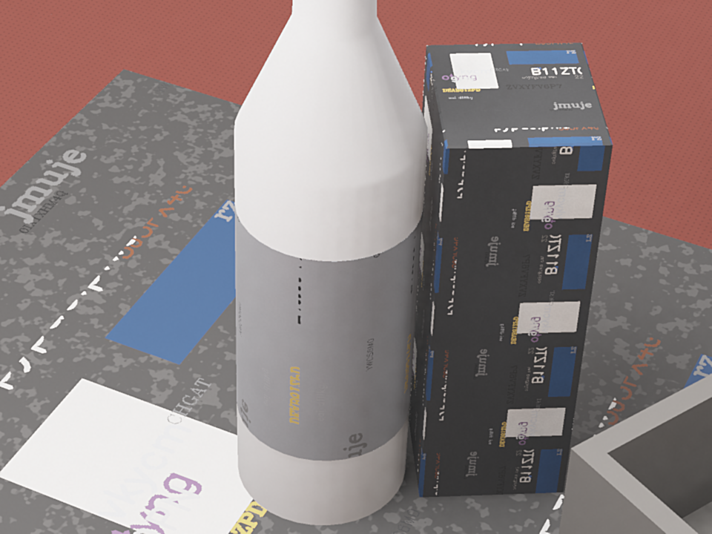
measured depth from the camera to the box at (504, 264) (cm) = 78.6
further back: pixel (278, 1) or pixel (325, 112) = pixel (278, 1)
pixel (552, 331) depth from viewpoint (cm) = 81.2
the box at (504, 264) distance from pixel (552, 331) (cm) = 4.3
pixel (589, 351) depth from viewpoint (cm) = 94.9
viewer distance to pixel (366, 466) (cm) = 83.9
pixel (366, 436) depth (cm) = 82.7
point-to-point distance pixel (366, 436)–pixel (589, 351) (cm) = 16.6
